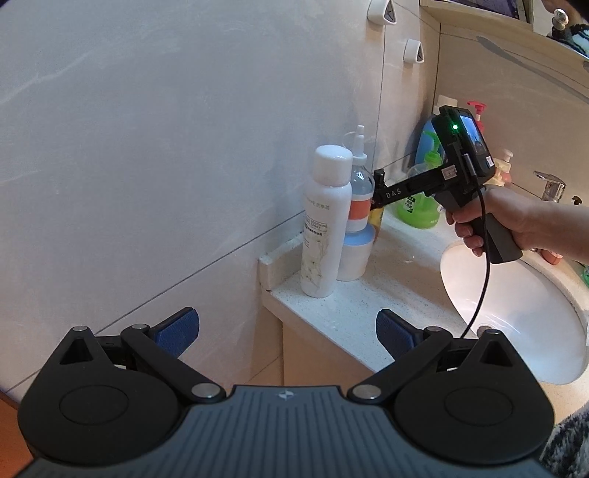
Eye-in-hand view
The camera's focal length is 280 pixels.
Determine the physical width of the white bottle at pixel (328, 189). Use a full sentence. Answer: The white bottle at pixel (328, 189) is approximately 41 mm in width.
What's the z-distance of the white sink basin at pixel (516, 304) from the camera? Use a full sentence. Answer: Along the camera's viewing axis, the white sink basin at pixel (516, 304) is 421 mm out.
Camera distance of the white bottle at pixel (328, 189)? Use a full sentence. Answer: The white bottle at pixel (328, 189) sits 241 mm from the camera.
